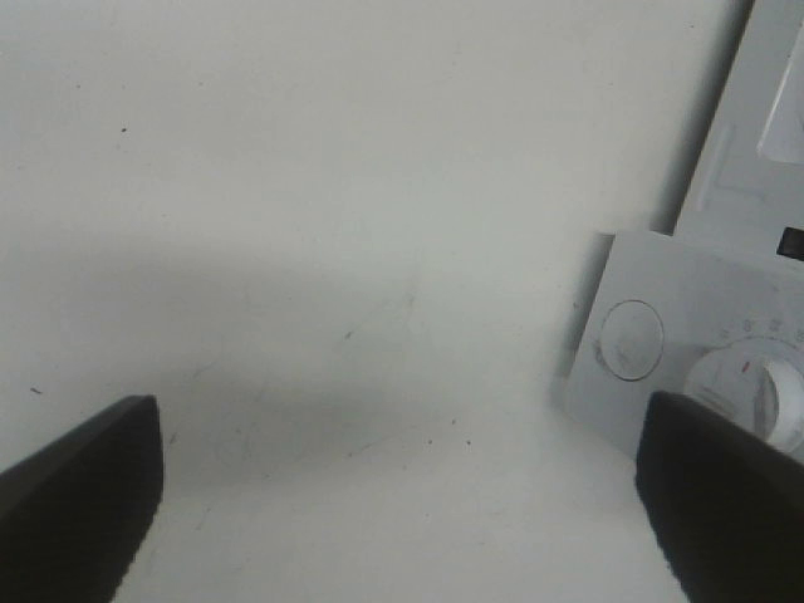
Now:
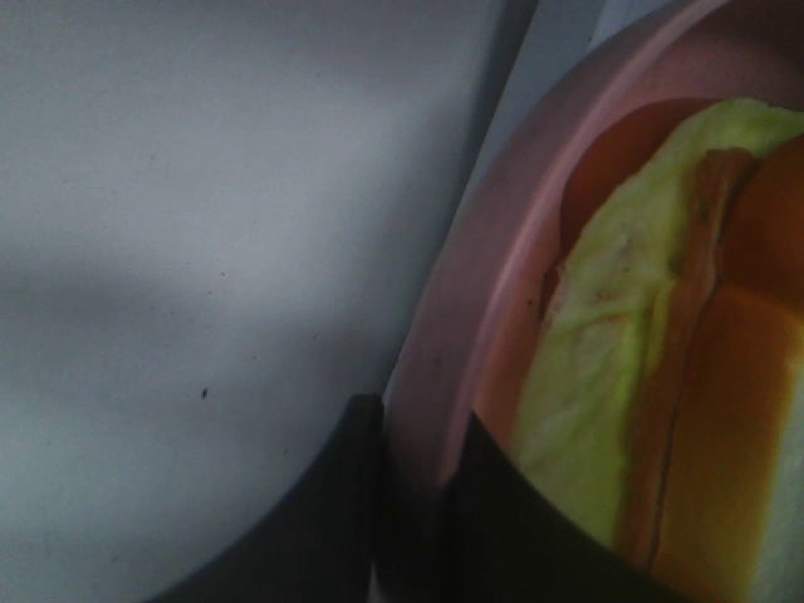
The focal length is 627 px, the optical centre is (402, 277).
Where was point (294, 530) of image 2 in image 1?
on the gripper
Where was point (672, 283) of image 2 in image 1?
out of view
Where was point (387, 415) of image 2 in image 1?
on the gripper
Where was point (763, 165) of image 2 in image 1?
out of view
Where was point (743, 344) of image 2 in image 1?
out of view
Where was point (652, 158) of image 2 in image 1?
out of view
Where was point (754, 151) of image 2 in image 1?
out of view
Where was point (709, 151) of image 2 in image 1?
out of view
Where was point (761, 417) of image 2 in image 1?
out of view
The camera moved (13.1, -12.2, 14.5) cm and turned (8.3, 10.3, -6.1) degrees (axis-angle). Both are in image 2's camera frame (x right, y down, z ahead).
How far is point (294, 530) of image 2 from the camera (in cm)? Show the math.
Match in image 1: it moves with the camera, so can't triangulate
Depth by eye ≈ 7.3 cm
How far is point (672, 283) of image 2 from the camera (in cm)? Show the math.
Match in image 1: out of view, so can't triangulate
Depth by eye ≈ 12.6 cm
